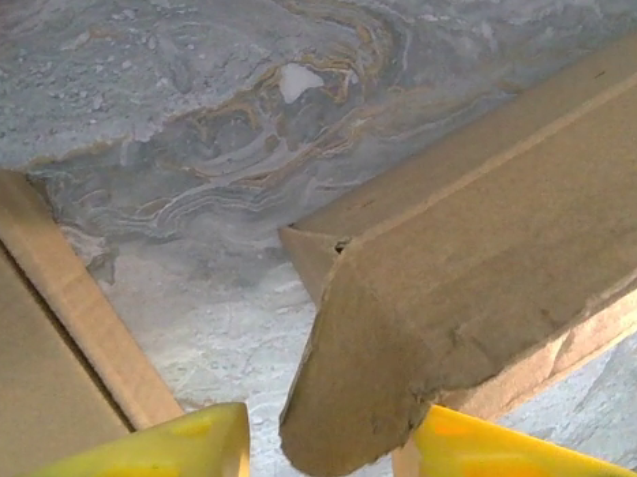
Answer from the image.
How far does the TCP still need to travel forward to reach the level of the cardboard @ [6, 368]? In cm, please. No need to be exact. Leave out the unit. 10
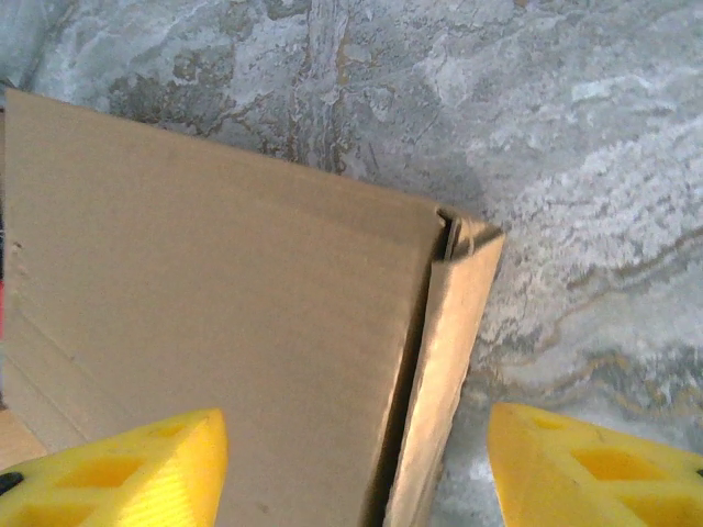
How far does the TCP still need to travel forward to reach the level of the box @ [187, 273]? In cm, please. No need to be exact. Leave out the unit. 7
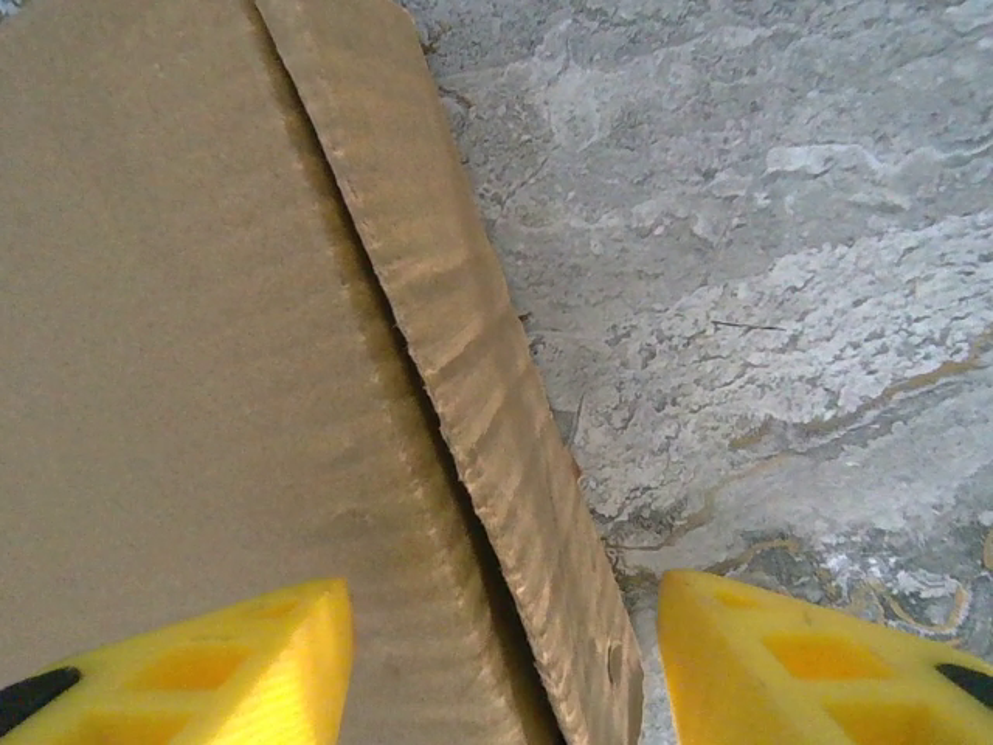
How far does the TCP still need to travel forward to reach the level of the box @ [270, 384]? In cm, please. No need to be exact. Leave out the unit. 2
